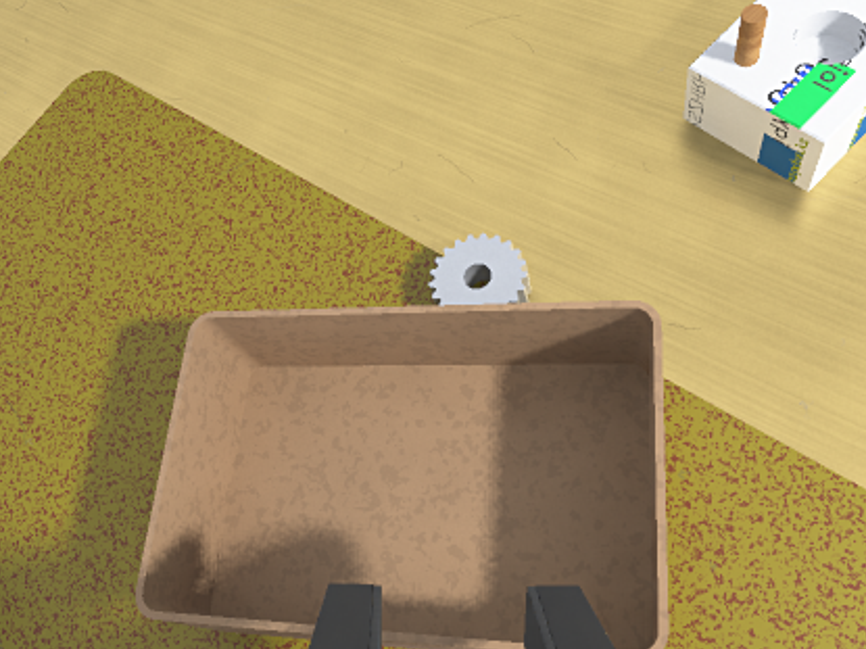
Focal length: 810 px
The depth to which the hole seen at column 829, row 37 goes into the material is 9 millimetres.
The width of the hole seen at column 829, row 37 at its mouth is 17 millimetres.
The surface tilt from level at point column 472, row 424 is 0 degrees.
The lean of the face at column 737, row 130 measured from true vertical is 0 degrees.
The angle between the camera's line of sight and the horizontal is 62 degrees.
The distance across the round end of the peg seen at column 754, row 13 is 6 millimetres.
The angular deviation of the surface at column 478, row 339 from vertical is 0 degrees.
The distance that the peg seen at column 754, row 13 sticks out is 15 millimetres.
